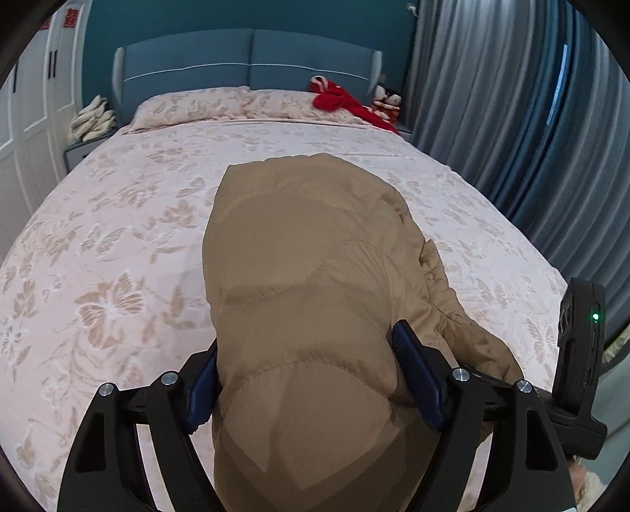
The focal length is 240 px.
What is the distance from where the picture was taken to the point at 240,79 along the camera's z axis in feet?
3.862

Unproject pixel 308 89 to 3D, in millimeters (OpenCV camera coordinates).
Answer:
(-52, -1154, 1315)

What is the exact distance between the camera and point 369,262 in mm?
152

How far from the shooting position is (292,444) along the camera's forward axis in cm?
6.9

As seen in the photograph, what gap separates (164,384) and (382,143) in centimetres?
122.2

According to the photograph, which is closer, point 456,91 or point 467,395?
point 467,395

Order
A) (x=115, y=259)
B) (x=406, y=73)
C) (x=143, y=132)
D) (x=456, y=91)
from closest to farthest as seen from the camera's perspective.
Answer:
(x=115, y=259) → (x=143, y=132) → (x=456, y=91) → (x=406, y=73)

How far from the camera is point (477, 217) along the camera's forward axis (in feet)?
2.154

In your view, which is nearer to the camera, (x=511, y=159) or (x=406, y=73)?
(x=511, y=159)

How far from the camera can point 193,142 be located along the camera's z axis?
752mm

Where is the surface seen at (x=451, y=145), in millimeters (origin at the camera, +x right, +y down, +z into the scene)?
(928, -819, 1353)

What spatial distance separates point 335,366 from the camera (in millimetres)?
90

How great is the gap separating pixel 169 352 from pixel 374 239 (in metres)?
0.261

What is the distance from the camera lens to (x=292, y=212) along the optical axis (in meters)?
0.147

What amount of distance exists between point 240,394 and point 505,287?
572 millimetres

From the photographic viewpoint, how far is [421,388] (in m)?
0.078

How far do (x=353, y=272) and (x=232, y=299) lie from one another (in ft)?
0.229

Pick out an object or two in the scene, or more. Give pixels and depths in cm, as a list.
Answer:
- red garment (343, 101): 119.2 cm
- tan quilted puffer jacket (303, 276): 12.6 cm
- blue headboard (252, 59): 111.8 cm
- bed (118, 256): 32.8 cm
